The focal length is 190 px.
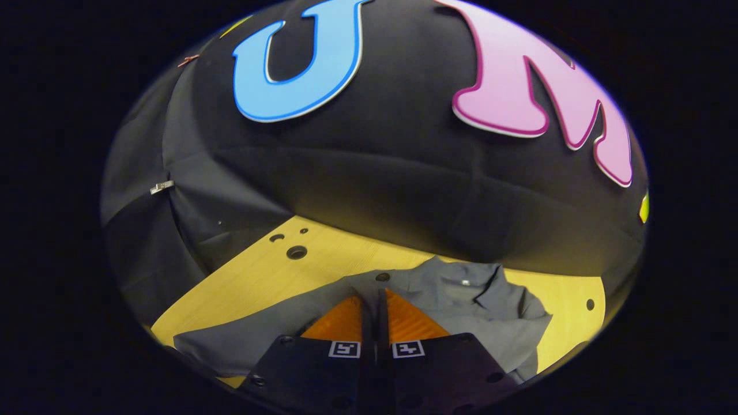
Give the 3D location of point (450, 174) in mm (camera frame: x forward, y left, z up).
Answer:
(226, -107, 56)

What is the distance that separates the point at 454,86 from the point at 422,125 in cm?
6.9

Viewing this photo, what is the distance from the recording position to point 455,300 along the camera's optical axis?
0.949 feet

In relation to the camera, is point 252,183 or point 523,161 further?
point 252,183

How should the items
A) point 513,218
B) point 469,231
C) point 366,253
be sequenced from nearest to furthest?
point 513,218
point 469,231
point 366,253

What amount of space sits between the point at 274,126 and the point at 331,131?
0.414 ft

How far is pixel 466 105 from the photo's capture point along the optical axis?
0.143 meters

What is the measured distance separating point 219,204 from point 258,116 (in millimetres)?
430

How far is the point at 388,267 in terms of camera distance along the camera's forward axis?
0.382 metres

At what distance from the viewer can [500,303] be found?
0.251 m

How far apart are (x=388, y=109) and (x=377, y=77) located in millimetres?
48

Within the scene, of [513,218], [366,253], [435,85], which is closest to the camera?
[435,85]

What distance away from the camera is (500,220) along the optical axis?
0.246 m

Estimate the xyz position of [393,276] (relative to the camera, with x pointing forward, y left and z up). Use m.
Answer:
(0.347, -0.047, -0.147)

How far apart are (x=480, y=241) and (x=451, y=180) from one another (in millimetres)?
169

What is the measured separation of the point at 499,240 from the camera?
28.1 cm

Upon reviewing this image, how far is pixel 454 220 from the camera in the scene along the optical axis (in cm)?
28.9

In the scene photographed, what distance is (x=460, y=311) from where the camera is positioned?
0.859ft

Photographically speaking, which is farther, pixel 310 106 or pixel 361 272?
pixel 361 272

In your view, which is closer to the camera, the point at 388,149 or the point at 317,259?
the point at 388,149

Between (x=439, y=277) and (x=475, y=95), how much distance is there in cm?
35.2

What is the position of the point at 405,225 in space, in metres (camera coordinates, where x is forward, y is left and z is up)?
(0.352, -0.069, -0.028)

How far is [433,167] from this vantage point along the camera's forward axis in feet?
0.746
